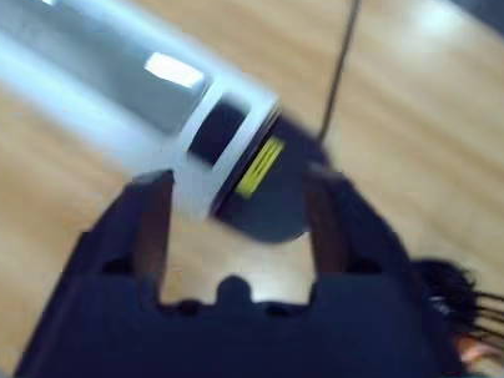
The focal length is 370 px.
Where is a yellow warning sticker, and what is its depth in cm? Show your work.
Position in the image: (273, 146)
Edges: (241, 195), (277, 140)
Size in the image = √((277 − 241)² + (195 − 140)²) = 66 px
Actual size ≈ 5.2 cm
Depth = focal length × actual size / size in the image = 370 × 5.2 / 66 = 29.2 cm
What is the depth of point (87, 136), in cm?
26.7
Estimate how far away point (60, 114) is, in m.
0.26
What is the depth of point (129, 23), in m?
0.24
